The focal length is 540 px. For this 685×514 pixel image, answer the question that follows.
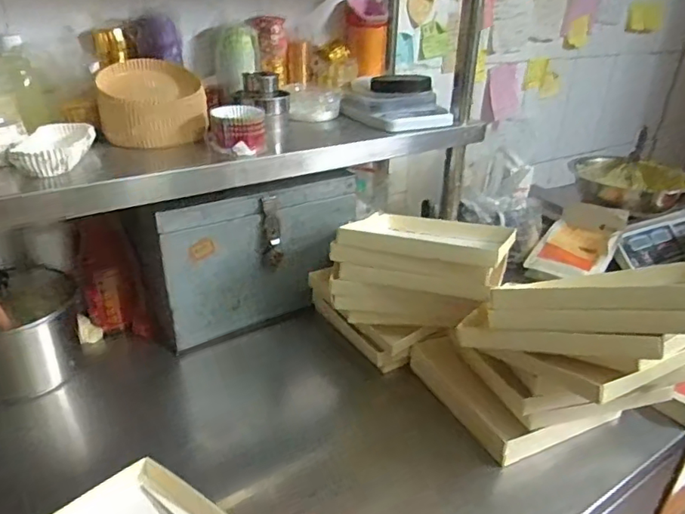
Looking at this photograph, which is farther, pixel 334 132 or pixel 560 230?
pixel 560 230

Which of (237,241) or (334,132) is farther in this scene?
(334,132)

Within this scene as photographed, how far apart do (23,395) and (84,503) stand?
267 millimetres

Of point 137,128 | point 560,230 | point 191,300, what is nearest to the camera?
point 137,128

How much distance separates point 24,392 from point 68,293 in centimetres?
15.6

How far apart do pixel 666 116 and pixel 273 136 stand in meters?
1.69

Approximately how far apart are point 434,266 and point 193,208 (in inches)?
14.00

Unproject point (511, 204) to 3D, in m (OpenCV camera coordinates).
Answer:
(0.348, -0.107, 1.111)

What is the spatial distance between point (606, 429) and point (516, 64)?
0.94 metres

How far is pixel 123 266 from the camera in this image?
91.0 centimetres

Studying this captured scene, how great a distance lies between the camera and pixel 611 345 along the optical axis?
591mm

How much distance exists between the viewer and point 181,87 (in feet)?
2.79

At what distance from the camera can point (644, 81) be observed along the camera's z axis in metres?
1.72

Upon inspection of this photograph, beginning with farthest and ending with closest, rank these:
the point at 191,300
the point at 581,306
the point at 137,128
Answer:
the point at 191,300 → the point at 137,128 → the point at 581,306

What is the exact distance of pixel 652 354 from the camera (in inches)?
22.42

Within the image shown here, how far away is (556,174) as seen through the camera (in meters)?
1.62

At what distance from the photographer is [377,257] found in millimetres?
760

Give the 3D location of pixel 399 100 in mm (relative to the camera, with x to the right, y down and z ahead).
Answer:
(102, -279, 970)

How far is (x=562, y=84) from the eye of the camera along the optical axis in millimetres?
1506

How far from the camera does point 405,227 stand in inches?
35.95

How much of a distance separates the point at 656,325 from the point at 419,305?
1.007ft

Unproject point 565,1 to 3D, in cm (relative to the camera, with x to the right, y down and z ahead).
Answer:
(55.6, -63.6, 135.9)
